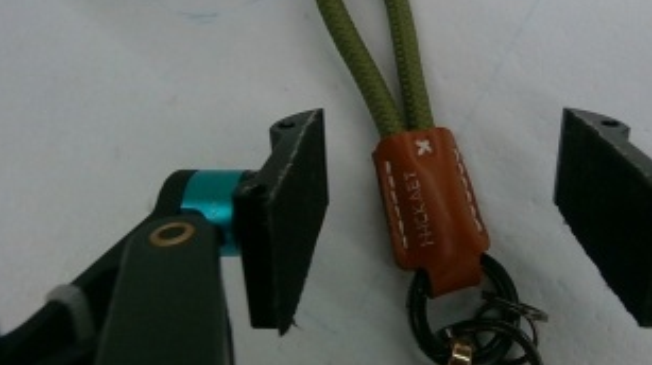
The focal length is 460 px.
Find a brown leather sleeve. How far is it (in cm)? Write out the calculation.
Position in the image: (436, 230)
Edge pixels: (409, 133), (453, 290)
Size in pixels = √((453 − 409)² + (290 − 133)²) = 163 px
Real size ≈ 3.9 cm
Depth = focal length × real size / size in pixels = 460 × 3.9 / 163 = 11.0 cm
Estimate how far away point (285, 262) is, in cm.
7.5
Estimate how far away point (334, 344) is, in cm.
11.8
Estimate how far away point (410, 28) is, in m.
0.133
